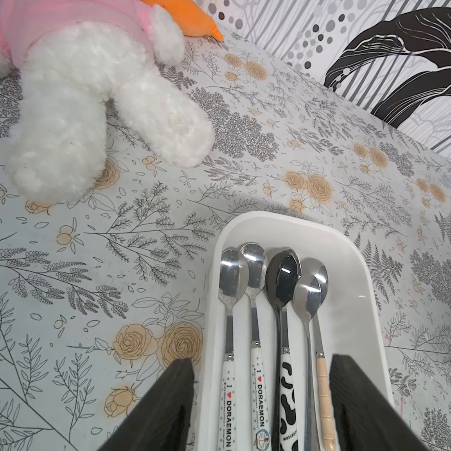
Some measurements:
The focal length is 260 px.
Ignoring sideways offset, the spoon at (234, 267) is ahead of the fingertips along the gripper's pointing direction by 14.5 centimetres.
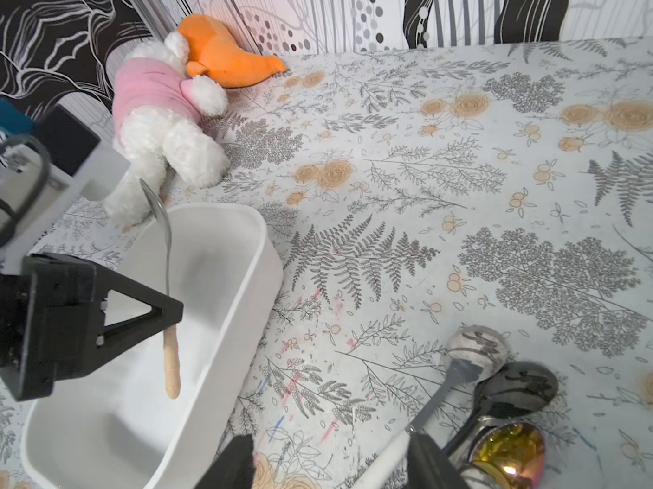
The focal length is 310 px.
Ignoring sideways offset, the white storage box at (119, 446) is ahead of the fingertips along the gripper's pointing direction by 12.6 centimetres.
